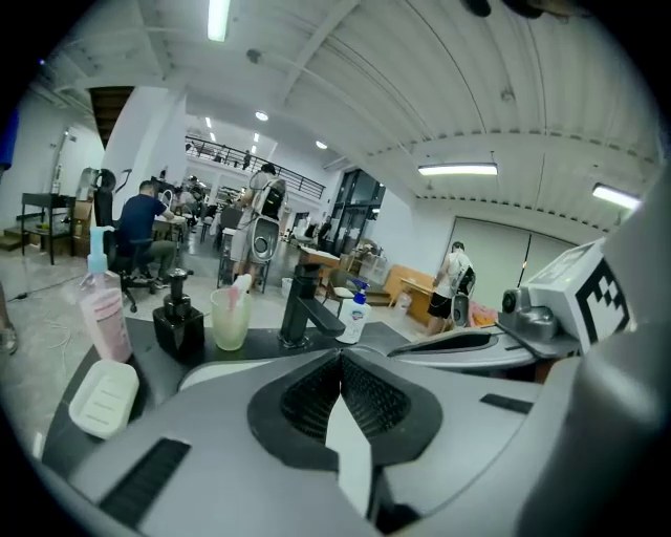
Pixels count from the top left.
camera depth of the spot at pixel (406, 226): 398.6 centimeters
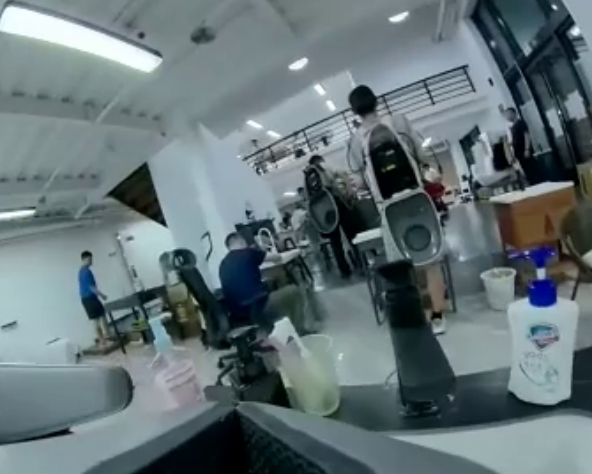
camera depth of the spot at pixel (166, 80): 238.3 centimeters
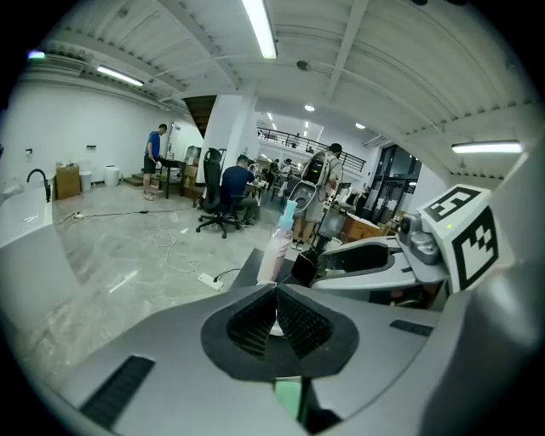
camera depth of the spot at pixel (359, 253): 15.9 centimeters
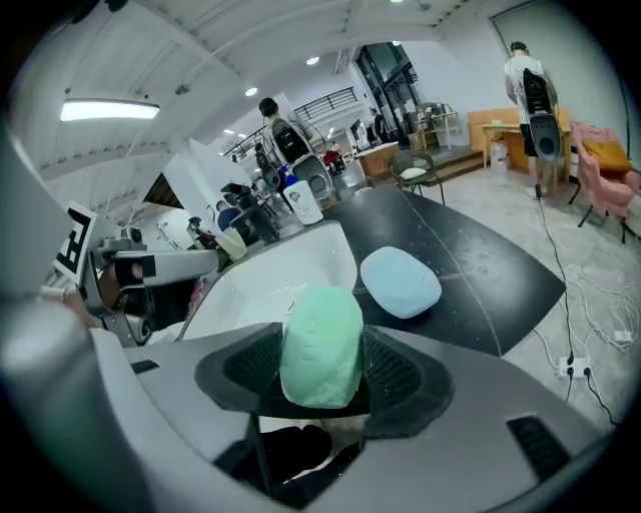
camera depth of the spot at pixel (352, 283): 18.7 centimeters
